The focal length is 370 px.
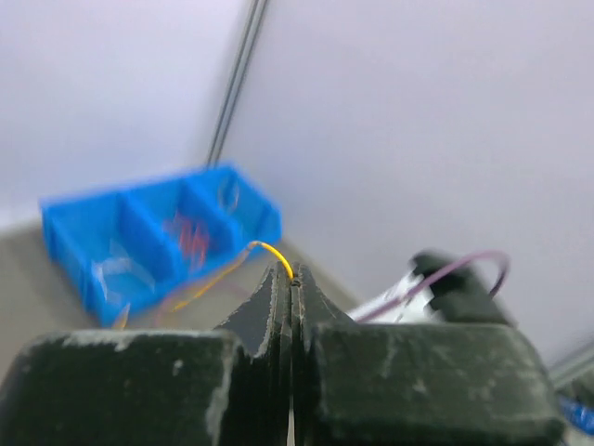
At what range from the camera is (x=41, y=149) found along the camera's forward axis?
692 mm

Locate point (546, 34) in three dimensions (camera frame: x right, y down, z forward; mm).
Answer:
(406, -311, 590)

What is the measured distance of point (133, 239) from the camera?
29.55 inches

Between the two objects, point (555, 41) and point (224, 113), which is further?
point (224, 113)

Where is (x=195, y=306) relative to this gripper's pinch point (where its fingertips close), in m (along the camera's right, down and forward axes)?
(-0.203, 0.145, 0.583)

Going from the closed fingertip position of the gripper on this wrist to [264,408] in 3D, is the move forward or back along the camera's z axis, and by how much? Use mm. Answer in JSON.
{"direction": "back", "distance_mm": 92}

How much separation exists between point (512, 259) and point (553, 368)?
0.795ft

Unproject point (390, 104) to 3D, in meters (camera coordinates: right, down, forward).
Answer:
(0.196, -0.255, 0.770)

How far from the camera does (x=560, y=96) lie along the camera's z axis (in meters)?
0.603

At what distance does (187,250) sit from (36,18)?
486 millimetres

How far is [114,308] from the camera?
1.984 ft

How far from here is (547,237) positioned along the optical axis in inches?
26.71

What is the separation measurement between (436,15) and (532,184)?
35.9 cm

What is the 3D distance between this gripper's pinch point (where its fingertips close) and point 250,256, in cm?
75.4

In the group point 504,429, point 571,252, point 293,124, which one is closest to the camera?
point 504,429

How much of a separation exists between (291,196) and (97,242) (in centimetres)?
48.4

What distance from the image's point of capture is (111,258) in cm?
73.1

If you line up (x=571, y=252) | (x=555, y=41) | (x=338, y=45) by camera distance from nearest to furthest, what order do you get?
(x=555, y=41) → (x=571, y=252) → (x=338, y=45)

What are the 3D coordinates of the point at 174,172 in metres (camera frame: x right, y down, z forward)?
(-0.356, -0.151, 1.046)

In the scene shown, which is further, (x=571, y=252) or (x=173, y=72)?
(x=173, y=72)

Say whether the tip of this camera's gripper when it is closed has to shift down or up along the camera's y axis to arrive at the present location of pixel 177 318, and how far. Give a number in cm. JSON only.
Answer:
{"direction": "down", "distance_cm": 16.1}

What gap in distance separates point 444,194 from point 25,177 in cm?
84.2

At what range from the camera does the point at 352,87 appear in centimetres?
80.7

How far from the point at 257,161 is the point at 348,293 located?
0.442 m

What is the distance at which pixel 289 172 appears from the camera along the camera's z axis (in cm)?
98.3

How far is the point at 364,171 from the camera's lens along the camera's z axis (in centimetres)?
85.5

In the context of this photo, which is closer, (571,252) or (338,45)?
(571,252)
